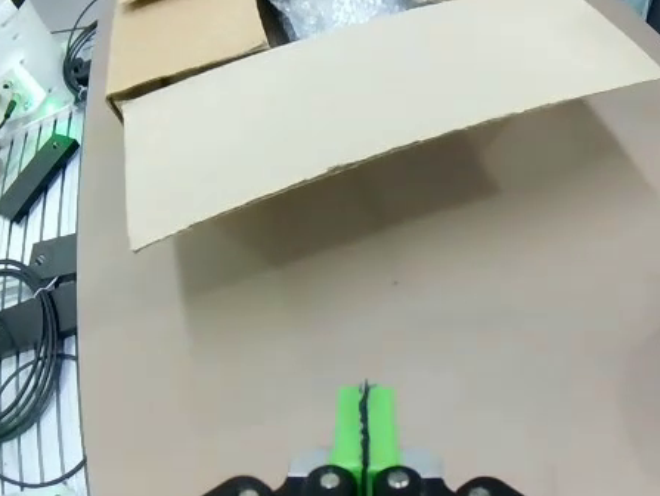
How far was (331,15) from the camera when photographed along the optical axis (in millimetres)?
370

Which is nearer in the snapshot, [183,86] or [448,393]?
[448,393]

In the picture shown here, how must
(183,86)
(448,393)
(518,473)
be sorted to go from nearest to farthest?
1. (518,473)
2. (448,393)
3. (183,86)

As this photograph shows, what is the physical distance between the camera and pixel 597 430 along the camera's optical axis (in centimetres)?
26.9

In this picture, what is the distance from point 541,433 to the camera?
27.6cm

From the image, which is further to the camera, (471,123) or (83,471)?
(83,471)

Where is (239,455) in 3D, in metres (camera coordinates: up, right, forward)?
(-0.125, -0.055, 0.299)

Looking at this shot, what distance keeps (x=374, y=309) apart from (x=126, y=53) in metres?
0.269

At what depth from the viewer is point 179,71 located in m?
0.344

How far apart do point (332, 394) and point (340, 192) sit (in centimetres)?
15.3

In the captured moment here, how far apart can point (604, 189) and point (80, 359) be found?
409mm

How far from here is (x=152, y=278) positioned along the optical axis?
379 millimetres

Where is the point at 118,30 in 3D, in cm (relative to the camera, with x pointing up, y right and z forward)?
(18.5, -17.7, 39.4)

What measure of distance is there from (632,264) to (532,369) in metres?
0.109

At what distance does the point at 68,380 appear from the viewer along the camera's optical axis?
20.08 inches

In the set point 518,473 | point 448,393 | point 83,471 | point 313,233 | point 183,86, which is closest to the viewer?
point 518,473

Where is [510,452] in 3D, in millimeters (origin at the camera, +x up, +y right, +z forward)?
(-116, 103, 273)

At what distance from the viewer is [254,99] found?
31.8 centimetres

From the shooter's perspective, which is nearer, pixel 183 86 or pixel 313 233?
pixel 183 86

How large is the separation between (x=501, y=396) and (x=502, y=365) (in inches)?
0.78

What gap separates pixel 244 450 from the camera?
0.982ft

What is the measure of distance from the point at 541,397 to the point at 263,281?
19.8cm

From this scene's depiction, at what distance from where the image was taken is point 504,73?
11.70 inches
